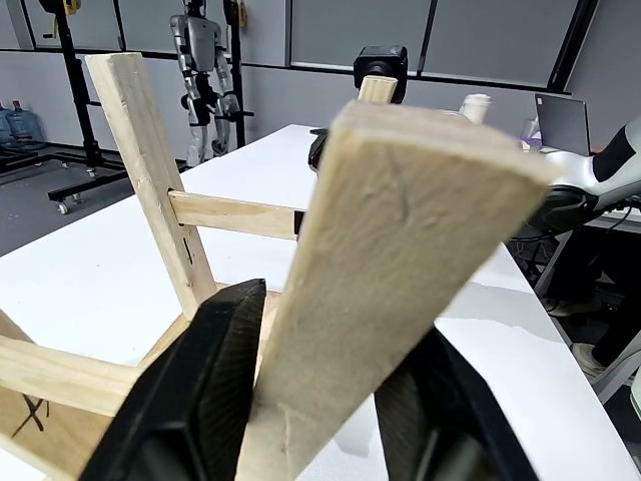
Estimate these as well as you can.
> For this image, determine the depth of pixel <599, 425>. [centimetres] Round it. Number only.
26
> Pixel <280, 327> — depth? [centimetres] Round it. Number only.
6
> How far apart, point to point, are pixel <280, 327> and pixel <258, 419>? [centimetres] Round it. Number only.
3
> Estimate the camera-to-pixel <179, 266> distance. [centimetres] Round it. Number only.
26
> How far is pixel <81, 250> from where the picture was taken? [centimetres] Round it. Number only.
42
